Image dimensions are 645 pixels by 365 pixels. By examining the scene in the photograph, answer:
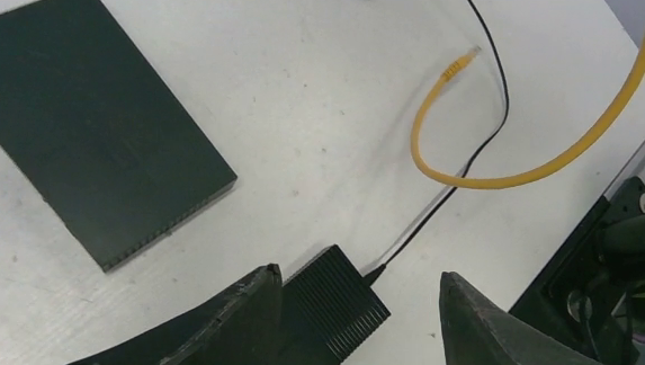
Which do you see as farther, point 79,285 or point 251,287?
point 79,285

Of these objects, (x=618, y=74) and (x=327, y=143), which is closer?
(x=327, y=143)

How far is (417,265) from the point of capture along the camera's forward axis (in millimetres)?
389

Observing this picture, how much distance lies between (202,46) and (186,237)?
145 mm

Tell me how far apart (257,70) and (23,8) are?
15.0 cm

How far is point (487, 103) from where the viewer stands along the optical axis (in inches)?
18.34

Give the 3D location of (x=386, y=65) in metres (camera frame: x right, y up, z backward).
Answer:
(0.058, 0.102, -0.437)

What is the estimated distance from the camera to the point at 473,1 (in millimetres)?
499

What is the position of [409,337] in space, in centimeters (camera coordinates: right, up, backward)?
(6.8, -12.1, -36.8)

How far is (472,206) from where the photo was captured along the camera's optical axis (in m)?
0.424

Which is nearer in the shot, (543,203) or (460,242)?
(460,242)

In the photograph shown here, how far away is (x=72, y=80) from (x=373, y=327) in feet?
0.816

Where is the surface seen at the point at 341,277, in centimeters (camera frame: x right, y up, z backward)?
(1.4, -6.6, -33.7)

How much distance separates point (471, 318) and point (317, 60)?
13.57 inches

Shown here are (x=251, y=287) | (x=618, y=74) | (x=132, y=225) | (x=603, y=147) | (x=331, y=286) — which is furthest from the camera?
(x=618, y=74)

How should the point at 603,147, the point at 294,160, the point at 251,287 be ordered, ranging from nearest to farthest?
1. the point at 251,287
2. the point at 294,160
3. the point at 603,147

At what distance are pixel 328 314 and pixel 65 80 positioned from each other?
22.0 cm

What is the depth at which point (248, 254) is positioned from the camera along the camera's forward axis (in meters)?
0.348

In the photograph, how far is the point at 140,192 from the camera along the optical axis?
31.3 centimetres

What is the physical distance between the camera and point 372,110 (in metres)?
0.418

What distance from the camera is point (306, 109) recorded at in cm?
39.7

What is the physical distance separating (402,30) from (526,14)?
16.7cm

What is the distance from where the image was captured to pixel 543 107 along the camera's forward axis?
491 mm
